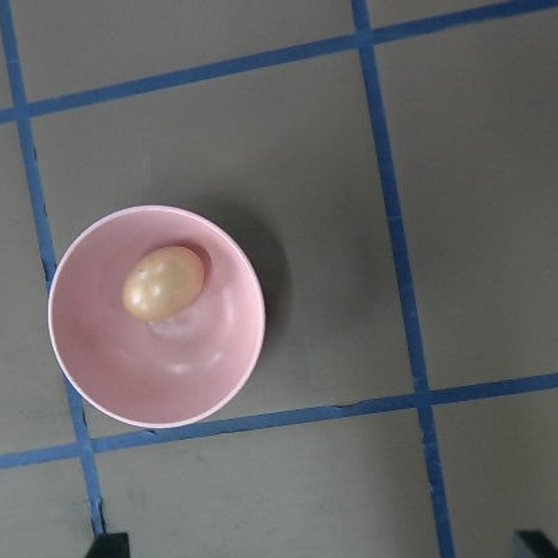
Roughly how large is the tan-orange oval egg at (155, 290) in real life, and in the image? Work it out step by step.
True size ≈ 5.6 cm
Endpoints: (132, 314), (194, 252)
Size in the image = sqrt((194 - 132)^2 + (314 - 252)^2) = 88 px
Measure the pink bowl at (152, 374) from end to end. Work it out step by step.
True size ≈ 13.5 cm
Endpoints: (156, 205), (156, 427)
Size in the image = 427 - 205 = 222 px
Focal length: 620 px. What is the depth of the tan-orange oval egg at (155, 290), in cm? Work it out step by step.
Distance = focal length * true size / size in the image = 620 * 5.6 / 88 = 39.5 cm
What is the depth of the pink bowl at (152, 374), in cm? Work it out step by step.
Distance = focal length * true size / size in the image = 620 * 13.5 / 222 = 37.7 cm
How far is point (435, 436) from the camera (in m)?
0.417
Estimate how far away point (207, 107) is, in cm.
41.9
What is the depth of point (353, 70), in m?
0.406
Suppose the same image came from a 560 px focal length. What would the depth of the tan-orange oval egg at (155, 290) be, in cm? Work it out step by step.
Distance = focal length * true size / size in the image = 560 * 5.6 / 88 = 35.6 cm
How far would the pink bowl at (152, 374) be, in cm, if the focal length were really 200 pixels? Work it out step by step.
Distance = focal length * true size / size in the image = 200 * 13.5 / 222 = 12.2 cm
